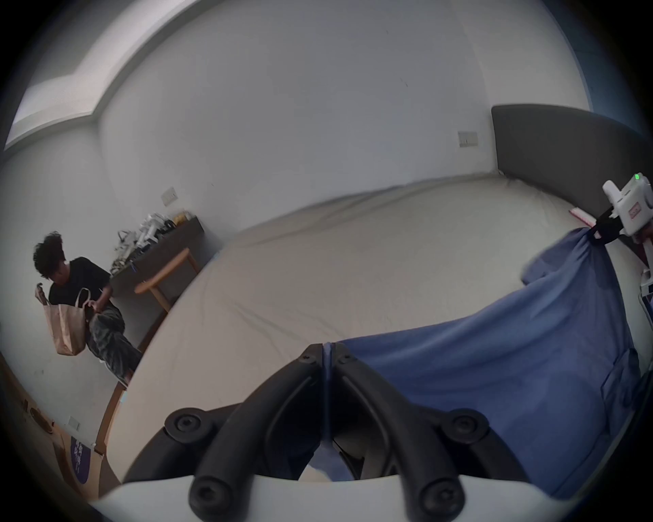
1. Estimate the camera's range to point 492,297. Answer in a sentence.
The depth is 30.8 centimetres.
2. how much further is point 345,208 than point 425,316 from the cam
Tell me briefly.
Approximately 63.6 centimetres.
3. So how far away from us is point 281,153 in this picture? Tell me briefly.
Estimated at 101.4 centimetres.
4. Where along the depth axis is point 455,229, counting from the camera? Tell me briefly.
Maybe 55.0 centimetres.
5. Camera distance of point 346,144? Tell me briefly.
98.6 centimetres.
